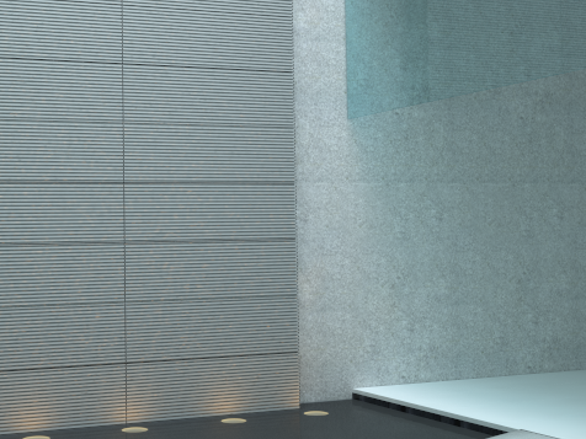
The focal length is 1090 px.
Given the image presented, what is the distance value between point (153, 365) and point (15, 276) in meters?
0.86

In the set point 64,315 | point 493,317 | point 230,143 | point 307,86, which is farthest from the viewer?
point 493,317

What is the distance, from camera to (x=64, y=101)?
18.0 feet

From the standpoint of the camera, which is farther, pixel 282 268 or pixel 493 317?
pixel 493 317

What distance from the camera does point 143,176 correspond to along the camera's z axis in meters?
5.67

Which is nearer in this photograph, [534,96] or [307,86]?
[307,86]

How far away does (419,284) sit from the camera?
6622mm

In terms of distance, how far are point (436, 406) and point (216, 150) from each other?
5.81 ft

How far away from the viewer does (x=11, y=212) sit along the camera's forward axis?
17.6 ft

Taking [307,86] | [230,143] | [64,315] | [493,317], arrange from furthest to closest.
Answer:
[493,317]
[307,86]
[230,143]
[64,315]

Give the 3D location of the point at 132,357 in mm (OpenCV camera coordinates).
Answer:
(-828, 709, 5614)

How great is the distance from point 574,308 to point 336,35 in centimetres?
238

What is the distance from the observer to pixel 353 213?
6.43 metres

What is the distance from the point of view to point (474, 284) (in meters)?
6.80

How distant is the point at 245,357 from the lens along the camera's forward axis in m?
5.90

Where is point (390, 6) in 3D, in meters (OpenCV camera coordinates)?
(0.54, -1.17, 5.98)

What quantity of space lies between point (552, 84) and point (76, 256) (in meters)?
3.37

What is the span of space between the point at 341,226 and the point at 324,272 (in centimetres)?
29

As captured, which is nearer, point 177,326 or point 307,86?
point 177,326

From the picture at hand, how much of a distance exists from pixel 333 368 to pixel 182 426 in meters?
1.15

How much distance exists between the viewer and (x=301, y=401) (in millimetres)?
6255

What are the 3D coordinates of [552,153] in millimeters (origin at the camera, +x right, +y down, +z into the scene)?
(1662, -430, 7088)

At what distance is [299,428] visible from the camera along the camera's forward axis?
5.44 metres
